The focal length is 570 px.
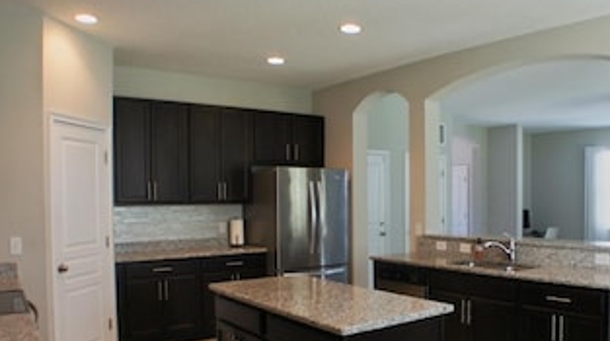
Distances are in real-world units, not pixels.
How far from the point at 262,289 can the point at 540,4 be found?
2548mm

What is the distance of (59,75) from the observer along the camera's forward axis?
15.7 ft

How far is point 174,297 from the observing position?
223 inches

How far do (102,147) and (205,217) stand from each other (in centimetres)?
155

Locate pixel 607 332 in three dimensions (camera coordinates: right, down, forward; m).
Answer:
(1.85, 0.99, 3.17)

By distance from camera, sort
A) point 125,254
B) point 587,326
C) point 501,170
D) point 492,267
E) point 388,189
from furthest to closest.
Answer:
point 501,170
point 388,189
point 125,254
point 492,267
point 587,326

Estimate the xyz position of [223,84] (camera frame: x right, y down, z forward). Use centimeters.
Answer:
(-82, -90, 664)

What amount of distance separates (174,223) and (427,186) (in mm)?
2719

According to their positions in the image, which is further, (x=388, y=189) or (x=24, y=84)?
(x=388, y=189)

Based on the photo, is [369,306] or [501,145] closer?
[369,306]

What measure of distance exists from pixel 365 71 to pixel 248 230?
7.03 feet

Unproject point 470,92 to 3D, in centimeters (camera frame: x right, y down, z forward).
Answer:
(209, -98, 705)

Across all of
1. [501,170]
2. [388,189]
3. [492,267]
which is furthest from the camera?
[501,170]

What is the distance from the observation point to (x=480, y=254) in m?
4.64

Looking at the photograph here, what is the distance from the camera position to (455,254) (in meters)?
4.95

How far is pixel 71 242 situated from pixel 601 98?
6.36 m

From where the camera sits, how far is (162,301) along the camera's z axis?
221 inches

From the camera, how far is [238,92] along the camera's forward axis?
22.1 feet

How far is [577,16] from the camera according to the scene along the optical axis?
3830 millimetres

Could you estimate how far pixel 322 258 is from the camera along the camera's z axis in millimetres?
6072

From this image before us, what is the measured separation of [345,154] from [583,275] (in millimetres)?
3411

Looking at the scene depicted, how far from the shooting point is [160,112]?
608 centimetres

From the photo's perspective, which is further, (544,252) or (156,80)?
(156,80)
